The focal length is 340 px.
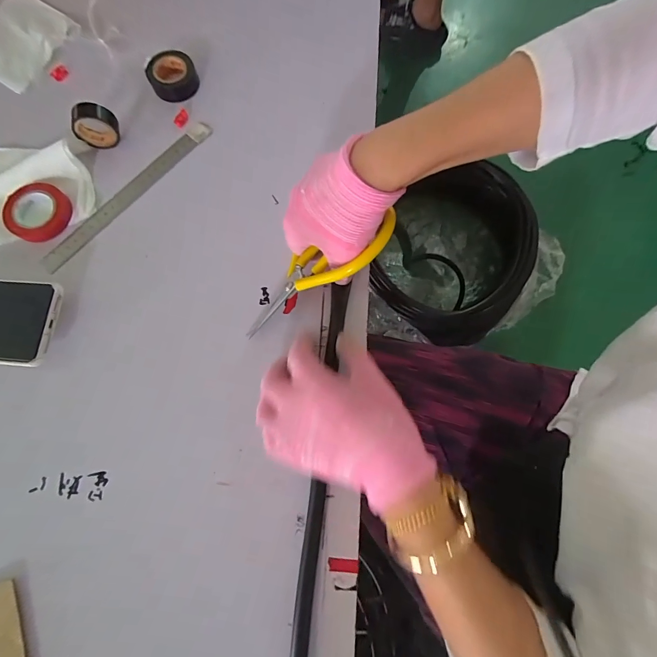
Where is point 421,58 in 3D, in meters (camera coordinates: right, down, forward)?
(0.355, -1.029, 1.315)

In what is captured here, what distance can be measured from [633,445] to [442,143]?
0.236m

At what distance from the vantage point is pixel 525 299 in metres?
0.990

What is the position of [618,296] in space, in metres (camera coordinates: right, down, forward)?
(0.795, -0.089, 0.944)

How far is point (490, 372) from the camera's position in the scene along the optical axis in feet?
1.323

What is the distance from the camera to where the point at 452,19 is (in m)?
1.367

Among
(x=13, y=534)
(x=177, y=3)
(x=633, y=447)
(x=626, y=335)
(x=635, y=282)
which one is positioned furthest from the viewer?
(x=635, y=282)

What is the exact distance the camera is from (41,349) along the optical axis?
31.1cm

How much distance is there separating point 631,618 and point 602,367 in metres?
0.206

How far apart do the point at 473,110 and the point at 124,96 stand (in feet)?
1.239

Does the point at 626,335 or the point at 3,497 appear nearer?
the point at 626,335

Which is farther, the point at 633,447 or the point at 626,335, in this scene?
the point at 626,335

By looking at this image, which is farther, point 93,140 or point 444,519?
point 93,140

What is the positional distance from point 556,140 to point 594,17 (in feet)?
0.212

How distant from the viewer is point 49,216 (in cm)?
35.0

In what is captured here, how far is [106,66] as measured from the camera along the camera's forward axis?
1.286ft

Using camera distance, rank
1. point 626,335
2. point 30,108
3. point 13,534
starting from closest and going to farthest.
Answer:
point 626,335
point 13,534
point 30,108

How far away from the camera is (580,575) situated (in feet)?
0.783

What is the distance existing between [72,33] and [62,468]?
20.16 inches

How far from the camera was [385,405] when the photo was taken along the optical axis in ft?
0.848

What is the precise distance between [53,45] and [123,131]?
5.73 inches

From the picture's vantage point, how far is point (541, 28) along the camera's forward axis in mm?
1557

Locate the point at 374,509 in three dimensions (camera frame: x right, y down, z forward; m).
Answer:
(0.033, 0.131, 0.249)
